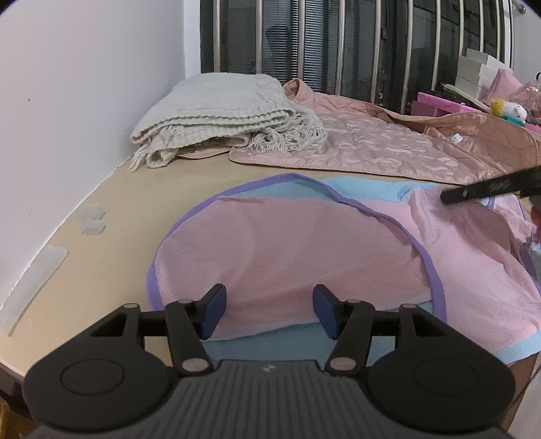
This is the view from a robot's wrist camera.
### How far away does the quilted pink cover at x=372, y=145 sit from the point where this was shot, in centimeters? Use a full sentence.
The quilted pink cover at x=372, y=145 is at a depth of 46.0 centimeters.

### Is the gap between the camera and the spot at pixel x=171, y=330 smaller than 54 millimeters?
No.

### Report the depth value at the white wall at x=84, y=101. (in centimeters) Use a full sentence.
The white wall at x=84, y=101 lies at roughly 26.9 centimeters from the camera.

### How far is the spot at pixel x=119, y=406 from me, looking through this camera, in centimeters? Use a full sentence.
From the lens, the spot at pixel x=119, y=406 is about 3.9 centimeters away.

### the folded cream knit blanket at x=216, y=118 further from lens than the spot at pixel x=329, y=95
No.

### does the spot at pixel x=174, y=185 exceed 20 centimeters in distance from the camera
Yes.

